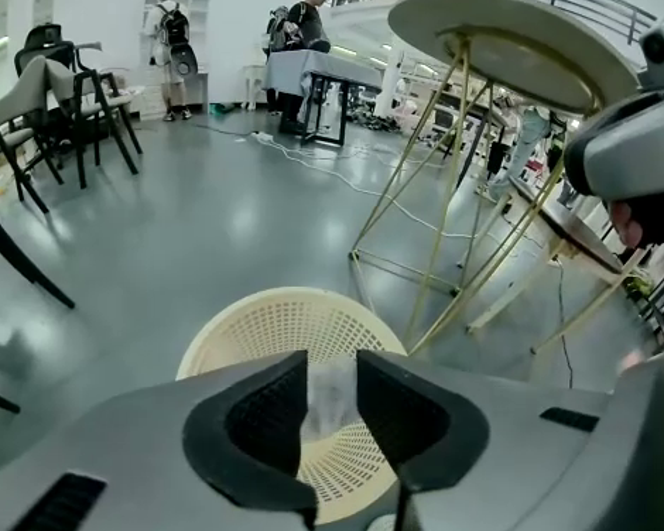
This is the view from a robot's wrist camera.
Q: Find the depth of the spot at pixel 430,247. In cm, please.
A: 95.9
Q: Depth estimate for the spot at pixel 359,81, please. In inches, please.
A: 54.6
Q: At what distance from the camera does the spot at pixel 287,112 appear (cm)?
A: 184.5
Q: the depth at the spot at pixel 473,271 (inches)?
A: 35.1
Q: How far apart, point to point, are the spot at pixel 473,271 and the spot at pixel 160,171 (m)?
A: 1.823
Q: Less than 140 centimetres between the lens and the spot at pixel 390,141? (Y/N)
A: N
